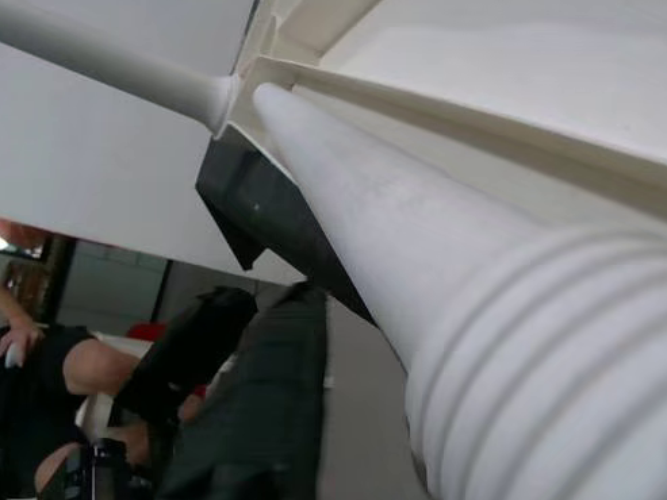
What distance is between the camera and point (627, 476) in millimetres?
61

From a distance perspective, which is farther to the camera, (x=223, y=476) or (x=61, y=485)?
(x=61, y=485)

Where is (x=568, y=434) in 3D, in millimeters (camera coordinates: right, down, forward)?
(29, 23, 66)

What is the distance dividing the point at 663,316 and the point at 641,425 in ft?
0.046

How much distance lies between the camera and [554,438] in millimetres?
67

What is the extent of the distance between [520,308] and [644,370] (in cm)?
1.9

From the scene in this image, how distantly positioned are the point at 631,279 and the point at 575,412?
0.021 meters

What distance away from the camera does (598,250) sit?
0.081 m

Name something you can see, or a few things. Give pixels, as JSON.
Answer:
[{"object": "person", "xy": [4, 337]}]

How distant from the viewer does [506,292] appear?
8.2 cm

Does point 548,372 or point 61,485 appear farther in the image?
point 61,485

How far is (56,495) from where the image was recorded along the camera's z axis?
0.644ft

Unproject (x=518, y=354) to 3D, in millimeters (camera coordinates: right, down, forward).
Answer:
(26, 14, 74)

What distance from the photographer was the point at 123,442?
8.54 inches

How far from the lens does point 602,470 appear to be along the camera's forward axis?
0.063m

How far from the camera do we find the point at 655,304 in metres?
0.069

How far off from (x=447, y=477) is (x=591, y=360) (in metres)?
0.027
